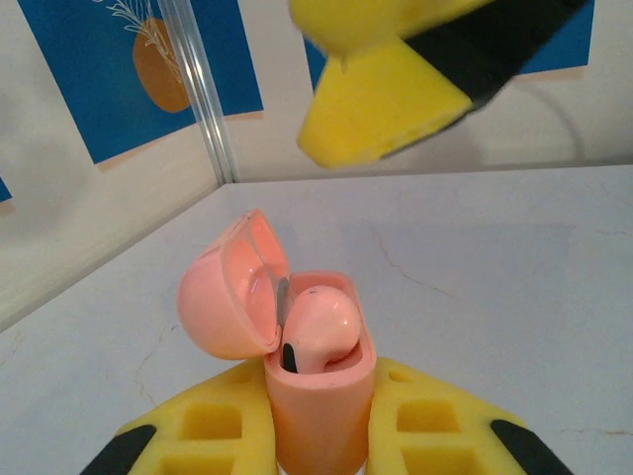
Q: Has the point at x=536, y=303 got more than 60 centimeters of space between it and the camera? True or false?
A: False.
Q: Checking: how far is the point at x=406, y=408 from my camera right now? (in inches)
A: Depth: 2.7 inches.
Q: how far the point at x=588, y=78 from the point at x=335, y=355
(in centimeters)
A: Close to 64.6 centimeters.
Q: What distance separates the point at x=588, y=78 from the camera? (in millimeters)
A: That's 538 millimeters.
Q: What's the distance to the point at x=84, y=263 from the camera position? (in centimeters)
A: About 56.8 centimeters from the camera.
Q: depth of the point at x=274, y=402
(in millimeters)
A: I'd estimate 68 millimeters.
